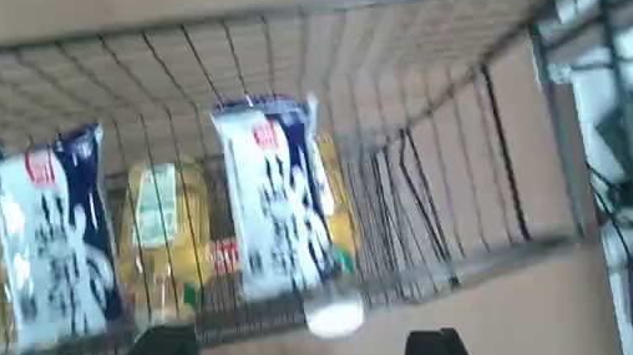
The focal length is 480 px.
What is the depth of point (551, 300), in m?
0.612
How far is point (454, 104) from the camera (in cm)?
61.4
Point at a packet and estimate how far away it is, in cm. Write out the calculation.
Pixel: (52, 223)
Edges: (44, 145), (66, 336)
Size in the image = √((66 − 44)² + (336 − 145)²) = 192 px
Actual size ≈ 8.1 cm
Distance from the camera = focal length × actual size / size in the image = 480 × 8.1 / 192 = 20.2 cm
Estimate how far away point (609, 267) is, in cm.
62.3
